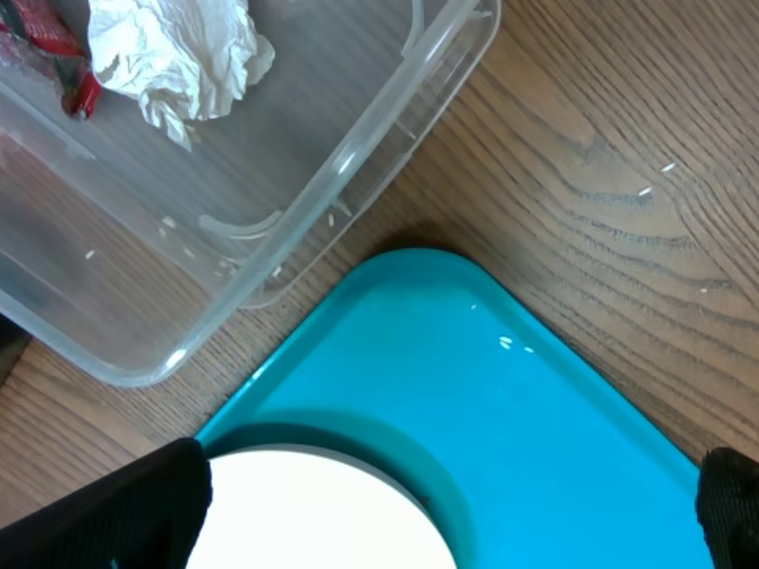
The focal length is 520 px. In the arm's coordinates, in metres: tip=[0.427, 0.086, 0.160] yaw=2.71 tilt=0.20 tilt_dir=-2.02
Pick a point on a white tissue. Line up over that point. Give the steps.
White tissue: pixel (181, 54)
Going straight down, the gripper lands at: (454, 272)
Error right in the image ≈ -0.100 m
Error up in the image ≈ 0.091 m
Image right, in the arm's axes = (cos(yaw), sin(yaw)) = (cos(2.71), sin(2.71)) = (-0.908, 0.418)
Image up, in the arm's axes = (-sin(yaw), cos(yaw)) = (-0.418, -0.908)
Move = error right × image right + error up × image up = -0.100 × (-0.908, 0.418) + 0.091 × (-0.418, -0.908) = (0.053, -0.124) m
Target = tip + move = (0.427, 0.086) + (0.053, -0.124) = (0.480, -0.038) m
Length of the move = √(0.053² + (-0.124)²) = 0.135 m
Lined up before moving (within 0.02 m)? 0.135 ≥ 0.02, so no
